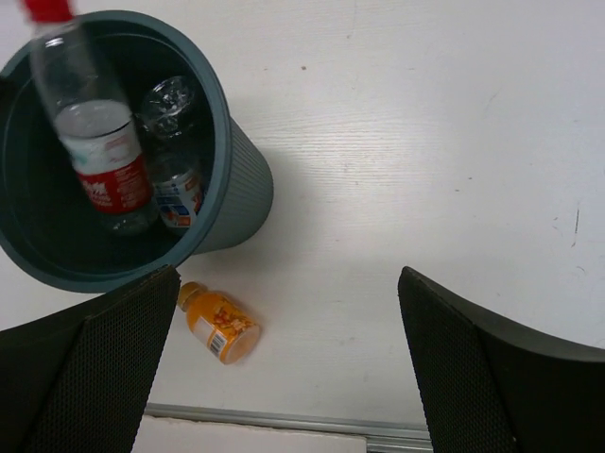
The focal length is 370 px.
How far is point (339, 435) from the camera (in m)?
0.486
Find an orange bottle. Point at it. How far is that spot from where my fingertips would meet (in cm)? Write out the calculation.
Where the fingertips would meet: at (287, 273), depth ≈ 14.9 cm
Orange bottle: at (218, 326), depth ≈ 45.5 cm
Forward = object depth − fingertip depth = 45.5 − 14.9 = 30.6 cm
Right of the fingertips ≈ -9.7 cm
Down from the fingertips ≈ 9.9 cm
Distance = √(forward² + right² + down²) = √(30.6² + (-9.7)² + 9.9²) = 33.6 cm
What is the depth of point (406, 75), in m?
0.486
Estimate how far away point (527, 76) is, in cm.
45.7
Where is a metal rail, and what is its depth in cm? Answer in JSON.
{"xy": [284, 420], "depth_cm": 50.3}
